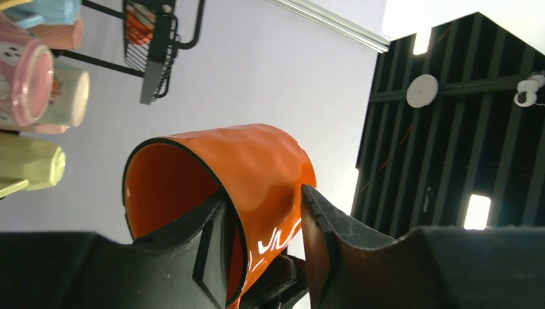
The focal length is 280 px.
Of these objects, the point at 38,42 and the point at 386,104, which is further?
the point at 386,104

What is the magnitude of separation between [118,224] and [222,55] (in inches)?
19.00

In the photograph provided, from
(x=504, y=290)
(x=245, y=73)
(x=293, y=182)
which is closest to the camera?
(x=504, y=290)

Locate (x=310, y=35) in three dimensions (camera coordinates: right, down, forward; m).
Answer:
(0.111, -0.353, 0.812)

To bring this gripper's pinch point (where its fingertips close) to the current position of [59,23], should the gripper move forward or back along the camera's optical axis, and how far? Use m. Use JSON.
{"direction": "forward", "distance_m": 0.207}

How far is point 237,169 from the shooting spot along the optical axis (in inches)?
5.06

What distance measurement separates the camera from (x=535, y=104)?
1.353 m

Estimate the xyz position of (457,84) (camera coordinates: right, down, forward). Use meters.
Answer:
(1.210, -0.472, 1.798)

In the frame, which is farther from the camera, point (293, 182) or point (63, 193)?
point (63, 193)

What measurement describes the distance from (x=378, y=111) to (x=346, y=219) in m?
2.549

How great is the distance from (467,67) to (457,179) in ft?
2.349

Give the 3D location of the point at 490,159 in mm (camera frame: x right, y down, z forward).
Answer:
(1304, 22, 1639)

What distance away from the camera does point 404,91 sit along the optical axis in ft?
7.047

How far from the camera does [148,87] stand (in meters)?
0.389

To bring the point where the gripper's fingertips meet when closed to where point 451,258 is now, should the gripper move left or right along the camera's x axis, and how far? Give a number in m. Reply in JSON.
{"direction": "right", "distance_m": 0.024}

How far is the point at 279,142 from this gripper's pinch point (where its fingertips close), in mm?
28

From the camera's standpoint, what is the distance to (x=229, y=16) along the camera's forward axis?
706 mm

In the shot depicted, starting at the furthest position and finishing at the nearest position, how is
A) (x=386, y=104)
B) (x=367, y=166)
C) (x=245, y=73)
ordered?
(x=367, y=166)
(x=386, y=104)
(x=245, y=73)

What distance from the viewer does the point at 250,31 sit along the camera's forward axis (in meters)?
0.734

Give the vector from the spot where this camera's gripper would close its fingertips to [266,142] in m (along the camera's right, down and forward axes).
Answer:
(-0.001, -0.025, 0.002)

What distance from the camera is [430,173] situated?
6.269 ft

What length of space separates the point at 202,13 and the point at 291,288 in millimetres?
295

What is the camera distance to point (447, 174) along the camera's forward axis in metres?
1.772

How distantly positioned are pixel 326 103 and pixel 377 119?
177.2cm

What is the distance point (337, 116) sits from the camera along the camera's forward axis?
886 millimetres

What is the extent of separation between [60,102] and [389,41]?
919 millimetres

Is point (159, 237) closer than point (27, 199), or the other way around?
point (159, 237)
